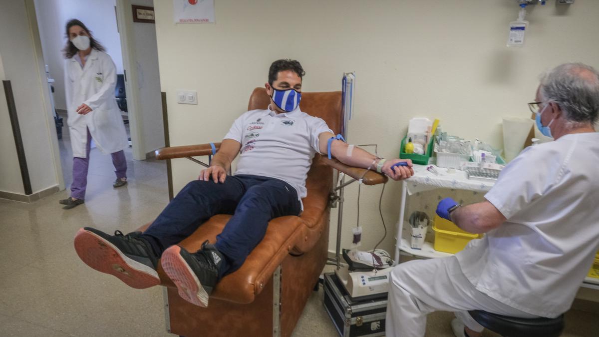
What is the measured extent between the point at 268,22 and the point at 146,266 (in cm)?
152

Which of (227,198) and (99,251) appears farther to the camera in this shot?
(227,198)

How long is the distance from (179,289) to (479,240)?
99cm

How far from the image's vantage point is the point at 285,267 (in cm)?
140

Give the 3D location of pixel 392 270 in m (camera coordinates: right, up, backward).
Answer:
(0.35, -0.38, -1.41)

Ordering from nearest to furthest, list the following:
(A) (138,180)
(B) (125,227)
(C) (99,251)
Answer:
1. (C) (99,251)
2. (B) (125,227)
3. (A) (138,180)

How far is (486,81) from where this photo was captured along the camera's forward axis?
1.83m

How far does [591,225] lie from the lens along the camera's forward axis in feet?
3.42

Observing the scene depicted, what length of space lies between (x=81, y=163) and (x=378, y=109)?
2.32 meters

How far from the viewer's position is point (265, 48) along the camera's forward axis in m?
2.18

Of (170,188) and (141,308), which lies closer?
(141,308)

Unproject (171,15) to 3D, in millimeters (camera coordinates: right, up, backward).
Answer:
(-787, 943, -2338)

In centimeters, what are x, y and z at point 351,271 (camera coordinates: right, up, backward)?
(23, -46, -167)

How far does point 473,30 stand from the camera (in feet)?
5.89

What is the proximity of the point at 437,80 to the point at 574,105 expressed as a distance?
90cm

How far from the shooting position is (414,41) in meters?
1.89

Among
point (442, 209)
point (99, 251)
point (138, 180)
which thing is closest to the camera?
point (99, 251)

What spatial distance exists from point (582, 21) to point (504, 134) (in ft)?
1.85

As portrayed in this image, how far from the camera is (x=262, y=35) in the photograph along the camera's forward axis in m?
2.17

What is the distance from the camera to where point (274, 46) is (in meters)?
2.16

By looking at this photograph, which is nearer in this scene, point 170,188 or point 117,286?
point 117,286

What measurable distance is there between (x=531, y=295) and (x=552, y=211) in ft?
0.88

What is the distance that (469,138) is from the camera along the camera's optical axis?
192cm
